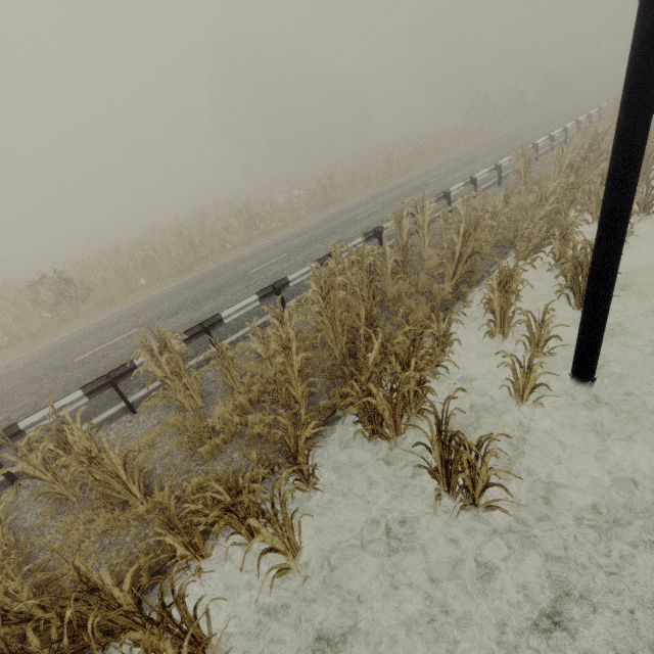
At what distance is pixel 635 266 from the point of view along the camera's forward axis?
7988 mm

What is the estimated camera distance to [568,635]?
2973 mm

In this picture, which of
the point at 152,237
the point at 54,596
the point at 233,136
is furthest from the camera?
the point at 233,136

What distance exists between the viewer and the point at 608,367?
546 centimetres

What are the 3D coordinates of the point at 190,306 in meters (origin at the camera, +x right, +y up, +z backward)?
(-4.40, 0.68, -10.54)

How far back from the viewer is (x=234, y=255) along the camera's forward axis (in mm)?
15516

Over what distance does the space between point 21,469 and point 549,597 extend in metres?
6.56

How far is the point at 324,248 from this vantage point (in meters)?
12.2

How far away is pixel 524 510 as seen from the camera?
12.9 feet

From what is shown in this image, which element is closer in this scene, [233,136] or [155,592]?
[155,592]

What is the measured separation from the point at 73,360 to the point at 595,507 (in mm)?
11624

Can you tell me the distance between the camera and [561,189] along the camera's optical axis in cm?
910

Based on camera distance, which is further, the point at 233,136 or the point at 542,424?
the point at 233,136

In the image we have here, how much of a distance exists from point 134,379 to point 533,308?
9253 millimetres

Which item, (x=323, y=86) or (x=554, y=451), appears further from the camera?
(x=323, y=86)

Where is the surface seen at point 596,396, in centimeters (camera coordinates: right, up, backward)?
(414, -108, -503)

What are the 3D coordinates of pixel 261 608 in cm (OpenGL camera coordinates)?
(-75, -319, -371)

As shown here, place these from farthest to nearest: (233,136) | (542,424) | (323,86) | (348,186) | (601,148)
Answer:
(323,86), (233,136), (348,186), (601,148), (542,424)

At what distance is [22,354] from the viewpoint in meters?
11.2

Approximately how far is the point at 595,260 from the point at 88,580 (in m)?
6.26
